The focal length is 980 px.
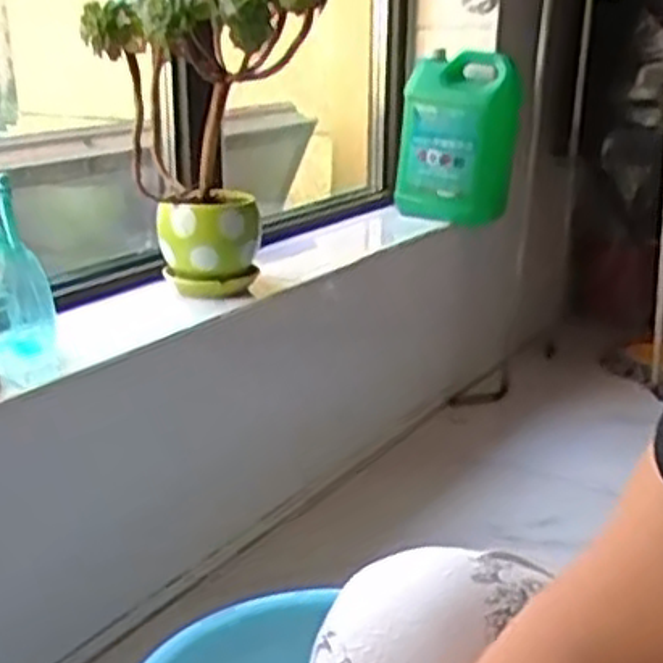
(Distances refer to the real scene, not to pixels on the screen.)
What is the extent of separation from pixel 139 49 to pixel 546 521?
2.715ft

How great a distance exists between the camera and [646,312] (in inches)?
73.98

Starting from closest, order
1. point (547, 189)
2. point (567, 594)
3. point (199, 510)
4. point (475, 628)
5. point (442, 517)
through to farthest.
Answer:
point (567, 594) → point (475, 628) → point (199, 510) → point (442, 517) → point (547, 189)

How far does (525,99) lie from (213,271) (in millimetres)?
704

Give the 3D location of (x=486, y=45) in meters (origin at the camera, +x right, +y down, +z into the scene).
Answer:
(0.243, -0.447, 1.584)

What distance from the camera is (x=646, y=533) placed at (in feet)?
1.011

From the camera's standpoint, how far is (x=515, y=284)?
180.8cm

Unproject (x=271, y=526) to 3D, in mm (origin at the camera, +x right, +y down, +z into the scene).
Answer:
(-80, 262, 1293)

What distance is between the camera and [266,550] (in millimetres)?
1283

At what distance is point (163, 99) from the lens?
3.931 ft

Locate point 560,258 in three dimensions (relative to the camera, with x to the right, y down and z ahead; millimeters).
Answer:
(445, -140, 1932)

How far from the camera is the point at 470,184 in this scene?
62.83 inches

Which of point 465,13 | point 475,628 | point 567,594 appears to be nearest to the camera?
point 567,594

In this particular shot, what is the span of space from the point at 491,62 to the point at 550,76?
0.133 metres

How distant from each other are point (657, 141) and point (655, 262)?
20.9 cm

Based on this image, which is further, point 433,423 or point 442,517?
point 433,423

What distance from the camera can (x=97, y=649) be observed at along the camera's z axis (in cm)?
104.3

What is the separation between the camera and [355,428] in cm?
148.6

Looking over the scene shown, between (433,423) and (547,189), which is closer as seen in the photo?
(433,423)

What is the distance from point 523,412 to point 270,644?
2.965 ft

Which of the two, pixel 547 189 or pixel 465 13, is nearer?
pixel 465 13

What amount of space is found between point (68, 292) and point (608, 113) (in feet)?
3.566

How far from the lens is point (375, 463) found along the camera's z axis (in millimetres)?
1501
